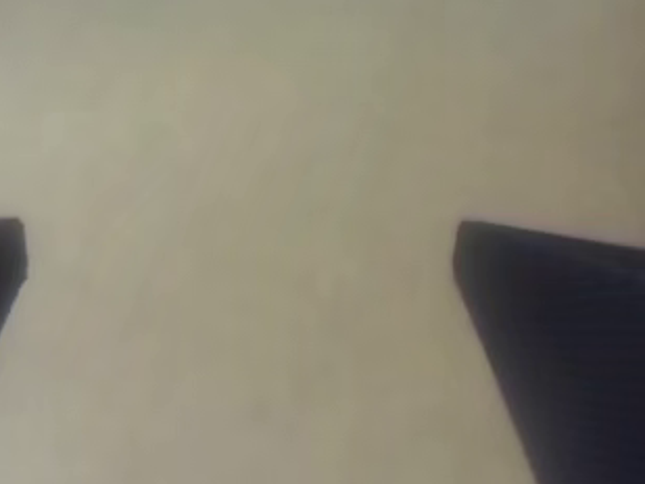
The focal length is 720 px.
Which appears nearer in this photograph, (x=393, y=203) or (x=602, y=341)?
(x=602, y=341)

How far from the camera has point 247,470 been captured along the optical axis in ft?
0.591

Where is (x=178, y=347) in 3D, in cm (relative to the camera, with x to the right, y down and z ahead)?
(-3.8, 2.9, 18.9)

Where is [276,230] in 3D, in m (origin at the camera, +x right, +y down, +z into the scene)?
(-0.013, -0.003, 0.201)

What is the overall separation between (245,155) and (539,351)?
13.3 cm

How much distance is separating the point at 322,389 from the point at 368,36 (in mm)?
111

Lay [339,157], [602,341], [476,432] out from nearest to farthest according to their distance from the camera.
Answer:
[602,341] → [476,432] → [339,157]

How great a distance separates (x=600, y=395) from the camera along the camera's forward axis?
0.258 feet

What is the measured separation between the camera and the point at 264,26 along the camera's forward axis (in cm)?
22.2

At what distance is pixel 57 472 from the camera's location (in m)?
0.177

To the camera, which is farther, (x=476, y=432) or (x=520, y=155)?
(x=520, y=155)

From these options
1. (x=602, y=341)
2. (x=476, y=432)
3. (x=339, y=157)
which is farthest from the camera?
(x=339, y=157)

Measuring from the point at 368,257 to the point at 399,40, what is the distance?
0.073 meters

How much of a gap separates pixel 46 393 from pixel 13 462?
22 mm

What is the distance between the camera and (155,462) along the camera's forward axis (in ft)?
0.589

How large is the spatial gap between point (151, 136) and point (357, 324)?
8.2cm

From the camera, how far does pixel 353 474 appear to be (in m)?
0.181

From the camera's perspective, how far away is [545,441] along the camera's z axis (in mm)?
91

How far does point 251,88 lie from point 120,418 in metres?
0.105

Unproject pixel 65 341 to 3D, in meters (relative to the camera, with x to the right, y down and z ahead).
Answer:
(-0.069, 0.030, 0.188)

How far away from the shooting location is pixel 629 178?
0.209 meters

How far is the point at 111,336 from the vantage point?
189mm
